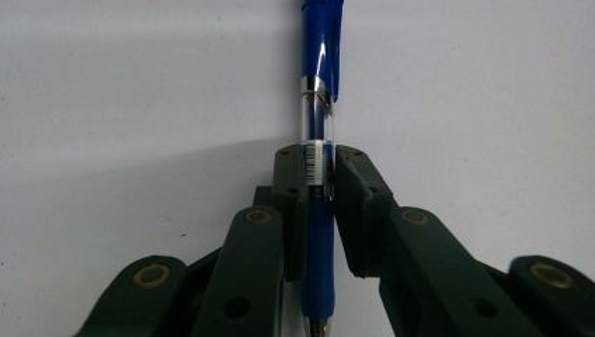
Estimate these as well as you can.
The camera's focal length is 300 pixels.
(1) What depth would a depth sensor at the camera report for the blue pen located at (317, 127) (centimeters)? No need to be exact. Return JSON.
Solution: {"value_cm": 10}
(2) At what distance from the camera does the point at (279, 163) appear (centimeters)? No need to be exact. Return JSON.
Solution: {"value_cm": 9}
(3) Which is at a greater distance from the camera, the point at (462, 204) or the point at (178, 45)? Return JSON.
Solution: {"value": "point at (462, 204)"}
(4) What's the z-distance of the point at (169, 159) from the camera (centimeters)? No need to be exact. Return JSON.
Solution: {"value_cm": 10}
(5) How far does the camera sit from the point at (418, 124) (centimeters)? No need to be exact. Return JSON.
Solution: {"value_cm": 13}
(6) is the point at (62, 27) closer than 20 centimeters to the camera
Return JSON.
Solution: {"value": true}
